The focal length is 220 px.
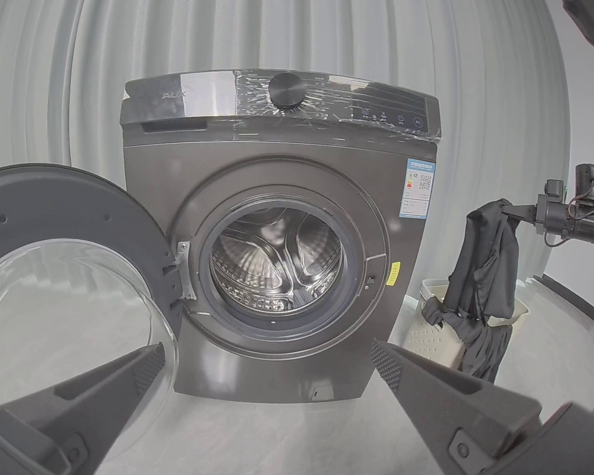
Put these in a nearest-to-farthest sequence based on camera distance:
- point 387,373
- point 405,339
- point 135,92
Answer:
point 387,373 < point 135,92 < point 405,339

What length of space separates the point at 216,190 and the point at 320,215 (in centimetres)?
19.4

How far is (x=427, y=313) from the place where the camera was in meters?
0.594

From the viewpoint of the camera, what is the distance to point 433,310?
0.580 m

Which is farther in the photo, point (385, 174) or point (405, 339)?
point (405, 339)

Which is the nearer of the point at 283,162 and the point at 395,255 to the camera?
the point at 283,162

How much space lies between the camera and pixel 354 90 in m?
0.329

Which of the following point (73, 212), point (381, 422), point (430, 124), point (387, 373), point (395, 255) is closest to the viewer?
point (387, 373)

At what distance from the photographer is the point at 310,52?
75.0 cm

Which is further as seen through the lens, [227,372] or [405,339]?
[405,339]

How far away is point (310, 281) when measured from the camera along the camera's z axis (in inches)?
31.05

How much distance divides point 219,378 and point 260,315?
0.231 m

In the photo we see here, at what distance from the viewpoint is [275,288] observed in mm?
774

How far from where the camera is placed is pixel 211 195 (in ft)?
1.221

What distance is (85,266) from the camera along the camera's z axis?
211 millimetres

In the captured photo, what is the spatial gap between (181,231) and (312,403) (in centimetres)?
65.6

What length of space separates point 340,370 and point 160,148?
0.677m

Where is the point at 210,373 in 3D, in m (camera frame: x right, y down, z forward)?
(-0.227, 0.378, 0.515)

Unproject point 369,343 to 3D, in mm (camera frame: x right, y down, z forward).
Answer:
(190, 268, 528)

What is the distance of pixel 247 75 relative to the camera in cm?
30.3

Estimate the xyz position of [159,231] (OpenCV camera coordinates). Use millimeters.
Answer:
(-225, -9, 317)

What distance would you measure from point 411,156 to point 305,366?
54.2cm

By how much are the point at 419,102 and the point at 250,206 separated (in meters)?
0.370
